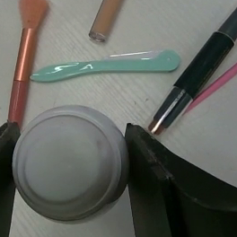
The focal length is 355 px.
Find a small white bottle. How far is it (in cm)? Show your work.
Location: (71, 161)
Edges: (20, 193), (120, 131)
Span in pixels = √((120 - 20)² + (193 - 131)²) = 118 px
Real span ≈ 3.9 cm
Depth = focal length × real span / span in pixels = 355 × 3.9 / 118 = 11.7 cm
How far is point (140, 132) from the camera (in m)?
0.129
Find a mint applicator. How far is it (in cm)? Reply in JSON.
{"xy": [106, 67], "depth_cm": 25.3}
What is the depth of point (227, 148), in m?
0.235
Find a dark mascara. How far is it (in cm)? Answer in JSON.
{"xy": [209, 61], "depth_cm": 23.6}
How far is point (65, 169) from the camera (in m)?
0.112
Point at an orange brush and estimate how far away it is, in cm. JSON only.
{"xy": [24, 53], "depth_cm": 25.6}
